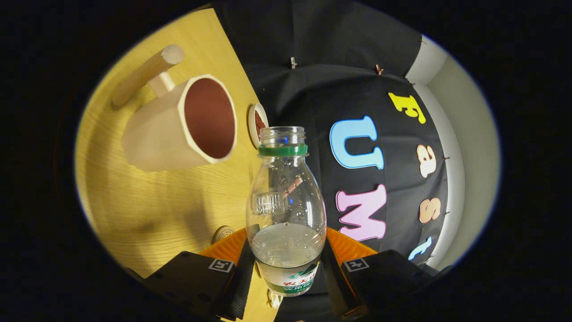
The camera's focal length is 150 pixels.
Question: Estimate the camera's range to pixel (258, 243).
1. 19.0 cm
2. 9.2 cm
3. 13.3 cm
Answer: 2. 9.2 cm

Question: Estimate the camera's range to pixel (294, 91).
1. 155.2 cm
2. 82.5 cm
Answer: 2. 82.5 cm

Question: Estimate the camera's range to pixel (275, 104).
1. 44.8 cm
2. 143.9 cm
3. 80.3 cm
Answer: 3. 80.3 cm

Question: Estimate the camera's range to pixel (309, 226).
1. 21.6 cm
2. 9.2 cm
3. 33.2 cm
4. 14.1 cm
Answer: 2. 9.2 cm

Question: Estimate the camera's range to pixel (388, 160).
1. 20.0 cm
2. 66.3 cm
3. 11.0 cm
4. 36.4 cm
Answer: 2. 66.3 cm

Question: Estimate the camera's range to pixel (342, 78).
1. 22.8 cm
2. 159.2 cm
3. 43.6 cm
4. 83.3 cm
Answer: 4. 83.3 cm

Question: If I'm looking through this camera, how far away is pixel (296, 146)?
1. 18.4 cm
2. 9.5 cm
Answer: 2. 9.5 cm

